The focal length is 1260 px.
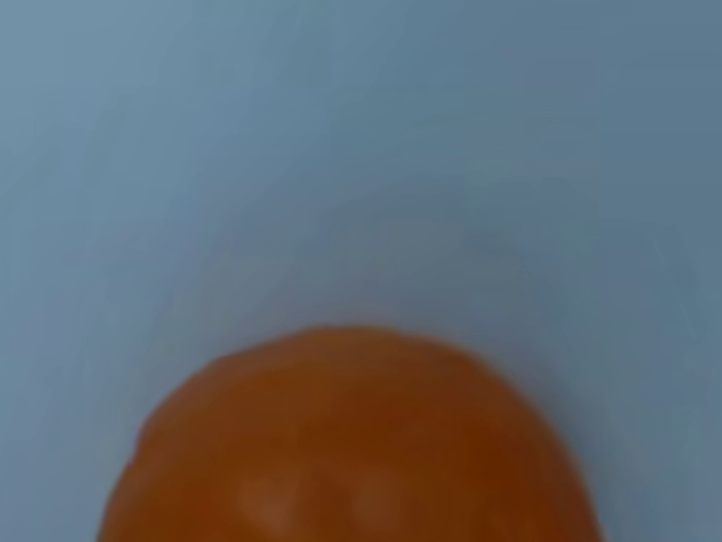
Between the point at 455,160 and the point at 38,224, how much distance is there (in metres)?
0.063

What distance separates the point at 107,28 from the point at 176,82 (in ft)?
0.040

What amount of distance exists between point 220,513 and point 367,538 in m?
0.018

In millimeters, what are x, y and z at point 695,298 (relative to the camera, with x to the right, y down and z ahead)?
(52, 4, 200)

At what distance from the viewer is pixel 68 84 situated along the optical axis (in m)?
0.185

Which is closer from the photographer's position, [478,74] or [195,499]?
[195,499]

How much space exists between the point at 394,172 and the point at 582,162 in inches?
1.13

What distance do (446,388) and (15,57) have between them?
0.257ft

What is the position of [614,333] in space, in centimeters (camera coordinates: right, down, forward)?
(4.0, 1.0, 20.0)

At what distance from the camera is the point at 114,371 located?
7.70 inches

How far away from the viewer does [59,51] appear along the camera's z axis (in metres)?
0.184

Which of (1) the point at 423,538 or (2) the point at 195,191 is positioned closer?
(1) the point at 423,538

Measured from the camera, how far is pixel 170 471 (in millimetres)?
160

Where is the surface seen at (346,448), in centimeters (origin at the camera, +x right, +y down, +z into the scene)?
(-0.2, 2.2, 15.5)

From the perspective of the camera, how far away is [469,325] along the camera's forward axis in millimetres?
198

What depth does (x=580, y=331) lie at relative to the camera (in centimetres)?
20.0

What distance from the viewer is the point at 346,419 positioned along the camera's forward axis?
158 mm

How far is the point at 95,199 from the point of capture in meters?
0.189

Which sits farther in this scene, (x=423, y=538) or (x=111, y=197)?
(x=111, y=197)

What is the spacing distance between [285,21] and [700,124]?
2.52 inches

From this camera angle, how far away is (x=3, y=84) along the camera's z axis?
184 millimetres
